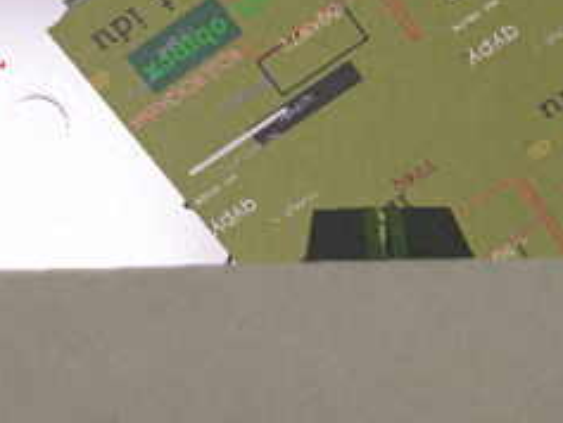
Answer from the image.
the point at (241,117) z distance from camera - 17.7 in.
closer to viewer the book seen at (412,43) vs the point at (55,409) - The point at (55,409).
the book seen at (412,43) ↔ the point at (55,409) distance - 14.6 in.
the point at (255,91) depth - 17.5 in.
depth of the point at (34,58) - 18.8 in.
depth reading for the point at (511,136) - 17.8 in.
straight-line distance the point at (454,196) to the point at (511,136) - 1.1 in.
